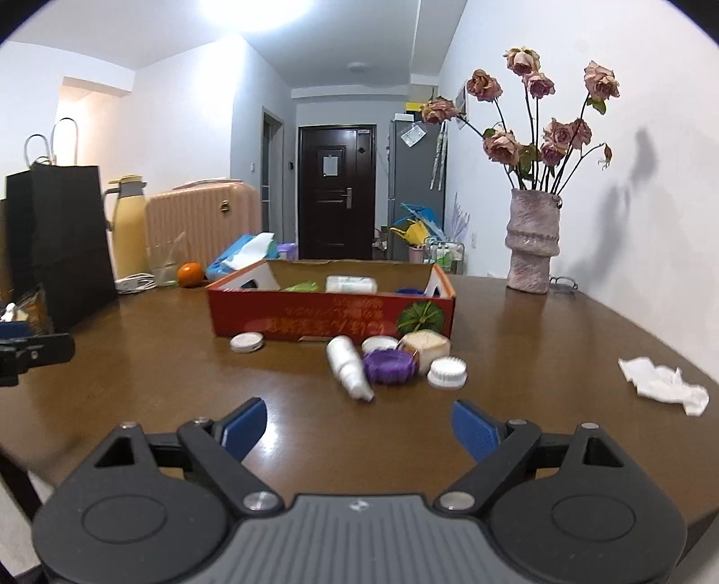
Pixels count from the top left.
In this wrist photo, which way must the flat white round jar at (x=246, y=342) be shifted sideways to sit at the horizontal centre? right
The flat white round jar at (x=246, y=342): which way does the white ribbed round cap at (x=446, y=372) have to move to get there, right or left? left
As the image shows it, is the beige cube-shaped block at (x=426, y=345) left or right of the flat white round jar at (x=246, y=342)? right
Taking the flat white round jar at (x=246, y=342) as the fixed target, in which direction, right or left, must the purple ribbed round lid at (x=389, y=365) travel within the frame? left
Is the white plastic spray bottle at (x=348, y=366) narrow enough to fit between fingers with a 0.7 in opening? Answer yes or no. no
In terms of the image's left and right, which way does the white ribbed round cap at (x=446, y=372) go to reach the shallow red cardboard box at (x=315, y=321)? left
